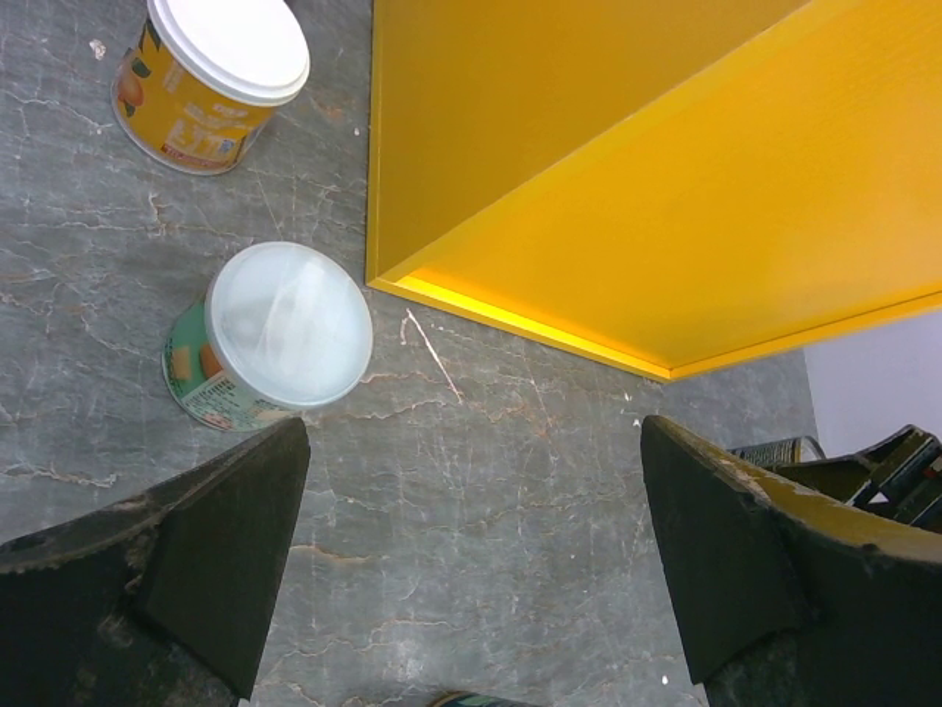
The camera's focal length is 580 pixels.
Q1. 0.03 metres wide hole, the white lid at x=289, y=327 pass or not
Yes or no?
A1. no

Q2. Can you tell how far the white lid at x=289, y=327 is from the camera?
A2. 0.221 metres

